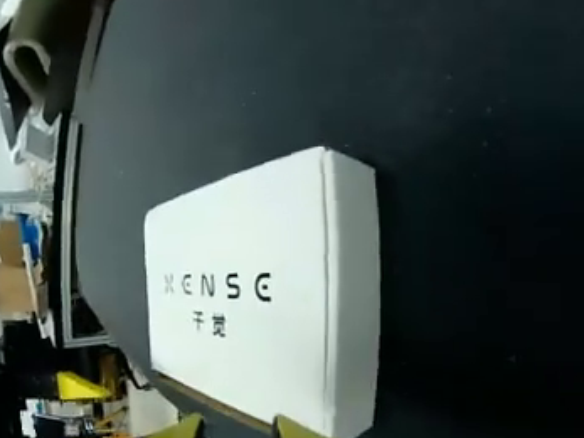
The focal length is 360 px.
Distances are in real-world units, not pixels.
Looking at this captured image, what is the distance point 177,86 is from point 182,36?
68 mm

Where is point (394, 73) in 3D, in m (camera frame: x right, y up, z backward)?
(0.059, 0.082, -0.180)

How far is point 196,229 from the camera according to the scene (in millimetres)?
234

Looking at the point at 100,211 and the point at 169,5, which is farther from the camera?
the point at 100,211

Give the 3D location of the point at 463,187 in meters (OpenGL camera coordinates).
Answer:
(0.081, 0.017, -0.153)

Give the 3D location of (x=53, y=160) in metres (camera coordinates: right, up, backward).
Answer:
(-0.945, 0.278, -1.185)

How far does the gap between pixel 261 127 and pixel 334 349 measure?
0.551 ft

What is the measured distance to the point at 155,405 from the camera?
6.887ft

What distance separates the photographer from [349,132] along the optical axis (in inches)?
7.91

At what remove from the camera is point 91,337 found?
124.2cm

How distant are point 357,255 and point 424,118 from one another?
0.079m

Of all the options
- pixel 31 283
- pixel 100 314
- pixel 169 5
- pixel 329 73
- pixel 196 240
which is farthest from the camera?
pixel 31 283

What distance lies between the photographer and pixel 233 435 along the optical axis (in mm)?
258

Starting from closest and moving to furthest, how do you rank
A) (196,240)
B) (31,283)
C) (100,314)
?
(196,240)
(100,314)
(31,283)

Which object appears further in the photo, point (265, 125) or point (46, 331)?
point (46, 331)

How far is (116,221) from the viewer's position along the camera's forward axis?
47.8 cm

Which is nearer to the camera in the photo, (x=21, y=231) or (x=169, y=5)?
(x=169, y=5)

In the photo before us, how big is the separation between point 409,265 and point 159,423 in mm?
2542

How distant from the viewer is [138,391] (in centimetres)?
230.2

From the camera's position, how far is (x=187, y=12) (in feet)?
1.164

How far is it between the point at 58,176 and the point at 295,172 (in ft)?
4.266

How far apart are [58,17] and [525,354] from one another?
210.2cm

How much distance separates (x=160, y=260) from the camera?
0.273m
